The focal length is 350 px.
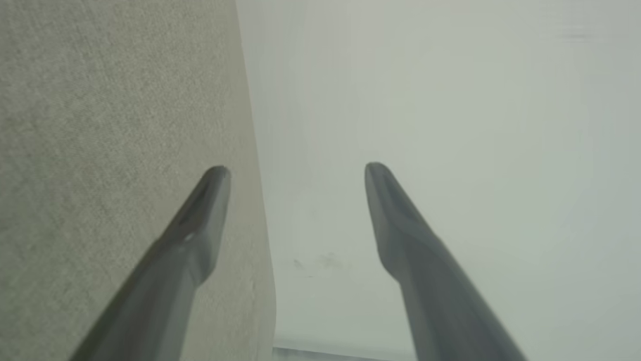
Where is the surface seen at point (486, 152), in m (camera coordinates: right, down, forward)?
(0.303, -0.052, 0.632)

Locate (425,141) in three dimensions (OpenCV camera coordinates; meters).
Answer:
(0.195, -0.073, 0.642)

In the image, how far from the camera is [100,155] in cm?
15.3

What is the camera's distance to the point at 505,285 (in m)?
0.81

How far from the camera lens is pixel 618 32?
0.51 meters

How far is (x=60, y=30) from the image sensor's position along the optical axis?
0.12 meters

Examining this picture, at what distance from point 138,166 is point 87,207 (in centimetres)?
3.8

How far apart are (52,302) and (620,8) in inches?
28.45

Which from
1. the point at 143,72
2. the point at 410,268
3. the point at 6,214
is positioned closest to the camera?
the point at 410,268

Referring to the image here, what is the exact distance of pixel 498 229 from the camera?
729 millimetres

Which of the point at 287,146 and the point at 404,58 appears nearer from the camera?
the point at 404,58

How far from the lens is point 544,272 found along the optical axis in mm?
783

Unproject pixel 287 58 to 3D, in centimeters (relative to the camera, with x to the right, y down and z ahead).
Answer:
(-5.9, -21.7, 59.6)

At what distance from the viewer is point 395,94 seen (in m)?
0.61

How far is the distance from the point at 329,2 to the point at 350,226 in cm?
44.4

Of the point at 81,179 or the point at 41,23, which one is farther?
the point at 81,179

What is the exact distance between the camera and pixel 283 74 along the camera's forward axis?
619 millimetres

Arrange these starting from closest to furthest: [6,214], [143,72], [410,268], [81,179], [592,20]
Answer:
[410,268] < [6,214] < [81,179] < [143,72] < [592,20]

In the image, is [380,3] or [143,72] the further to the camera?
[380,3]

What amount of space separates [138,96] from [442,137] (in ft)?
1.84

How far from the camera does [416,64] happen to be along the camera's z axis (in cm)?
57.7

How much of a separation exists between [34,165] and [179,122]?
10.7 centimetres

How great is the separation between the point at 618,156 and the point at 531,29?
30.6cm
